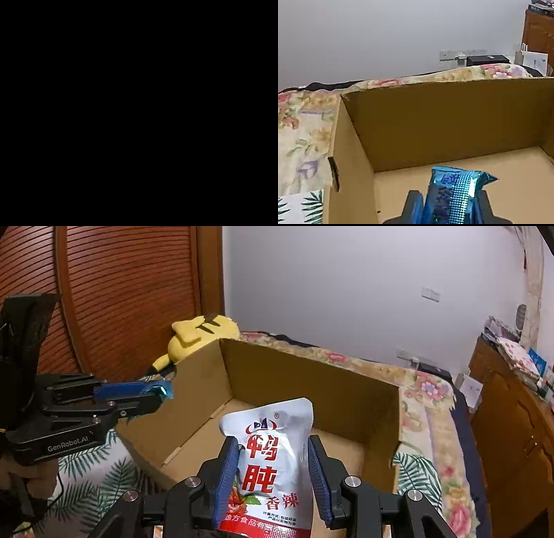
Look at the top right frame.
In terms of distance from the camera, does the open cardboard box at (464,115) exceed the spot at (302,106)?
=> No
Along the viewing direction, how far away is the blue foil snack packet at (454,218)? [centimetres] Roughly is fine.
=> Approx. 11 centimetres
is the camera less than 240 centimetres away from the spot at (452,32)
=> Yes
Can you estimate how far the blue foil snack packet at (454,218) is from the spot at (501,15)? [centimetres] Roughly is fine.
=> Approx. 212 centimetres
